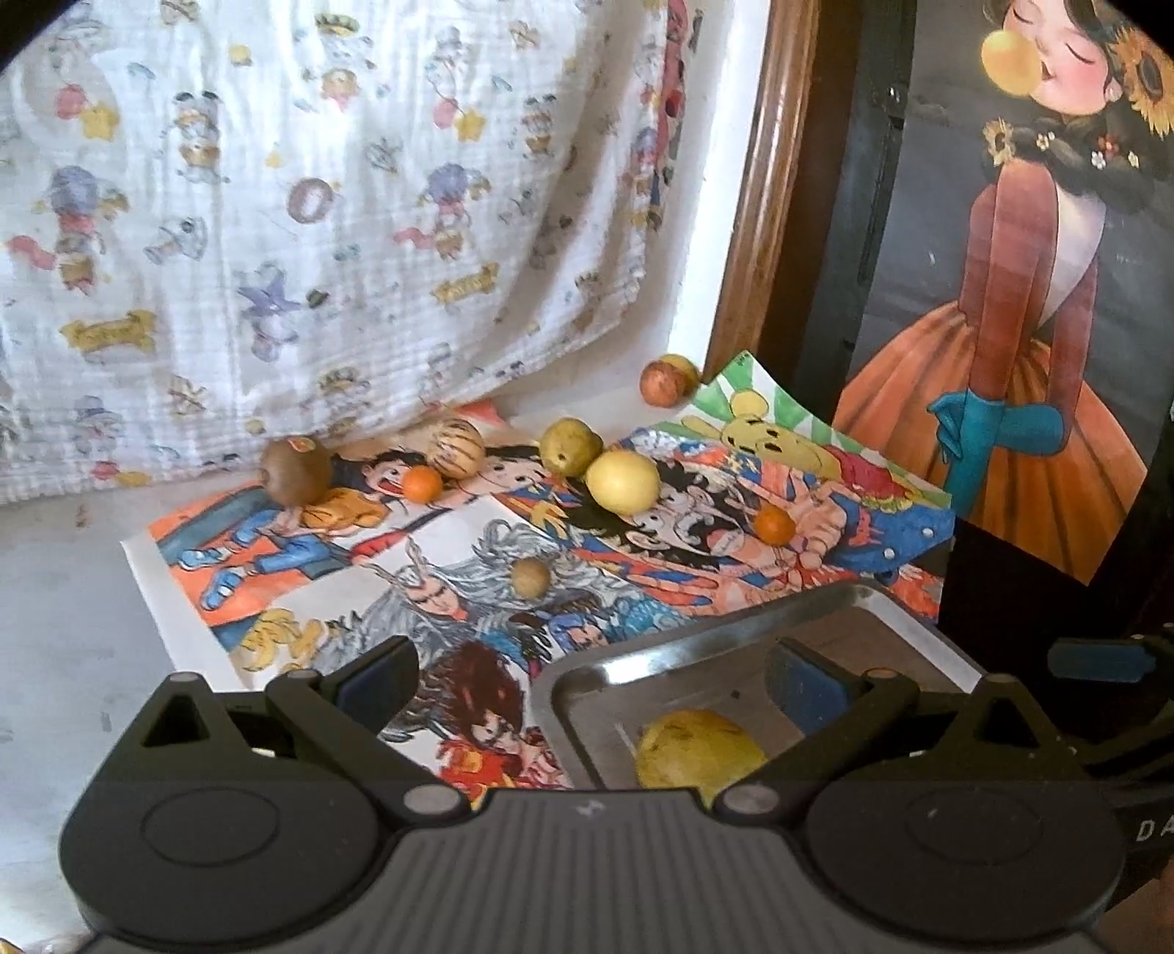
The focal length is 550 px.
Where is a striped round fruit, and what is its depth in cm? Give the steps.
Pixel: (458, 445)
Opposite edges: (444, 475), (470, 423)
Size in pixels = √((470 − 444)² + (475 − 423)²) = 58 px
Physical size ≈ 5.1 cm
Distance from the camera = focal length × physical size / size in pixels = 550 × 5.1 / 58 = 48.4 cm
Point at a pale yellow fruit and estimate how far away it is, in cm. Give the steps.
Pixel: (621, 478)
Opposite edges: (591, 465), (657, 499)
Size in pixels = √((657 − 591)² + (499 − 465)²) = 74 px
Physical size ≈ 6.3 cm
Distance from the camera = focal length × physical size / size in pixels = 550 × 6.3 / 74 = 46.8 cm
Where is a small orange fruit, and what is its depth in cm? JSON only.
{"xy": [772, 525], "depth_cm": 46.1}
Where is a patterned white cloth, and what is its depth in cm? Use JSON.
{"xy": [271, 216], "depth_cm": 29.3}
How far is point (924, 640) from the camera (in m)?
0.354
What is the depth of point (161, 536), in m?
0.319
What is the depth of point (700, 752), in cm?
21.3
